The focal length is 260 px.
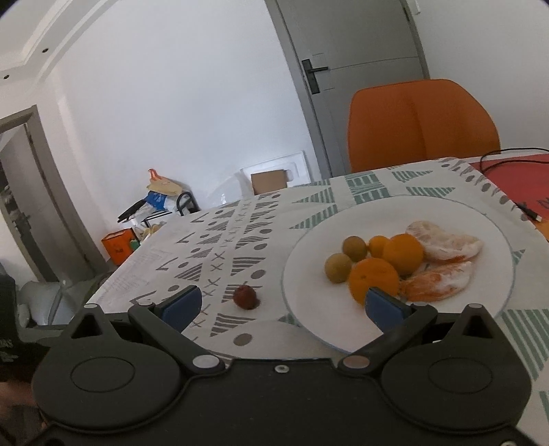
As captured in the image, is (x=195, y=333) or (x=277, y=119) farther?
(x=277, y=119)

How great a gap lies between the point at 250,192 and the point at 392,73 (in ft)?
4.133

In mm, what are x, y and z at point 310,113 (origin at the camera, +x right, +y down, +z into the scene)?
(184, -732, 1528)

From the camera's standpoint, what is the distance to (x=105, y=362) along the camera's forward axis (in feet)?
0.153

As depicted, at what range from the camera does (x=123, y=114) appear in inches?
66.43

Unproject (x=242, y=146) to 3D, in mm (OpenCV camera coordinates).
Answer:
(-275, -563, 1723)

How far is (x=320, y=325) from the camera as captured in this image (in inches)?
6.94

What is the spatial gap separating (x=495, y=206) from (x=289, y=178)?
1562mm

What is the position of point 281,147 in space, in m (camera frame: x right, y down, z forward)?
(-0.004, -0.543, 1.683)

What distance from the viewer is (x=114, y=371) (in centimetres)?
4.5

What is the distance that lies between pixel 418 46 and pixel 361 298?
5.723 feet

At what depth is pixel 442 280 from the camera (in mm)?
173

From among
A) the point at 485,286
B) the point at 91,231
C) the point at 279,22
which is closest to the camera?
the point at 485,286

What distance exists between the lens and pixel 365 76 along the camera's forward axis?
1349mm

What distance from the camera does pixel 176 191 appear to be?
5.954 feet

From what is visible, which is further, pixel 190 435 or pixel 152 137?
pixel 152 137

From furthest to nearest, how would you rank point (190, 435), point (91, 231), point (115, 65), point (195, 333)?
point (91, 231), point (115, 65), point (195, 333), point (190, 435)

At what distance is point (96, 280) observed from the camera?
86.45 inches

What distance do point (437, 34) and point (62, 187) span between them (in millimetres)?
3277

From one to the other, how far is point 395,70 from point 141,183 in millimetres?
2161

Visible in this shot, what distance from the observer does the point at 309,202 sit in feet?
1.394

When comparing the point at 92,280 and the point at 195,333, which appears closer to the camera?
the point at 195,333

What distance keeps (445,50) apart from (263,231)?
1411 millimetres
